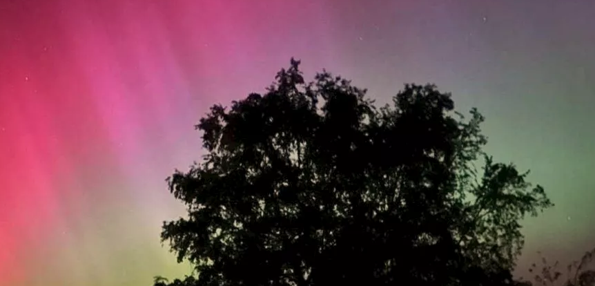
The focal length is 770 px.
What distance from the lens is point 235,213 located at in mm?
16950

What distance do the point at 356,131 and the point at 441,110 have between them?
203cm

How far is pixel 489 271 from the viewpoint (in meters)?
17.2

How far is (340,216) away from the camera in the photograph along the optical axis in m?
16.6

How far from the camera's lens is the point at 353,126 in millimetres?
17330

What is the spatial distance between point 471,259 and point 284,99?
5.36m

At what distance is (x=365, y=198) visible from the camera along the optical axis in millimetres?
16931

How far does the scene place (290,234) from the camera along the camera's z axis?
54.4 ft

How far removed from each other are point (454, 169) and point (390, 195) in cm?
172

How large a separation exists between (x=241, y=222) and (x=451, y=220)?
4.59 meters

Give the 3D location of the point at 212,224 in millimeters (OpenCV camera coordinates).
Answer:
(-1879, 1803, 16974)

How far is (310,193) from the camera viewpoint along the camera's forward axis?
55.0 feet

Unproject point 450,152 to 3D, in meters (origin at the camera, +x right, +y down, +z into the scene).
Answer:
(3.43, 0.21, 17.57)

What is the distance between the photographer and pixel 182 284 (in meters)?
16.6

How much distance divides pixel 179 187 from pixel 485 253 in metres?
6.96

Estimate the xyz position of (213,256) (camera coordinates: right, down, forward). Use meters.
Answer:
(-1.82, 2.46, 16.70)

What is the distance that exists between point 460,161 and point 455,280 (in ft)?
9.32

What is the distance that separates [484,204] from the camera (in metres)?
17.8
